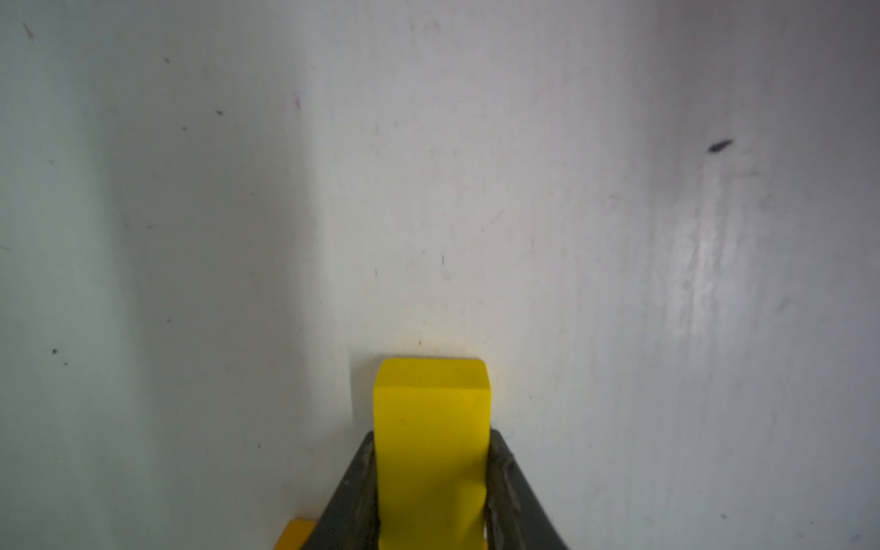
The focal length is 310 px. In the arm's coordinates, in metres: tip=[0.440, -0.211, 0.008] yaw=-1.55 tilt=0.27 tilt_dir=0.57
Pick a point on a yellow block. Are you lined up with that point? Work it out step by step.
Yellow block: pixel (432, 396)
Where the gripper would land: (435, 445)
Offset right in the picture ≈ 0.002 m
Offset up in the picture ≈ 0.025 m
Picture right, in the arm's axes = (cos(yaw), sin(yaw)) = (cos(-1.55), sin(-1.55)) = (0.021, -1.000)
Picture up, in the arm's axes = (-sin(yaw), cos(yaw)) = (1.000, 0.021)
Move = offset right × picture right + offset up × picture up = 0.002 × (0.021, -1.000) + 0.025 × (1.000, 0.021) = (0.025, -0.001) m
New position = tip + move = (0.440, -0.211) + (0.025, -0.001) = (0.465, -0.212) m
Distance to move = √(0.025² + (-0.001)²) = 0.025 m
Lined up (within 0.02 m)? 0.025 ≥ 0.02, so no
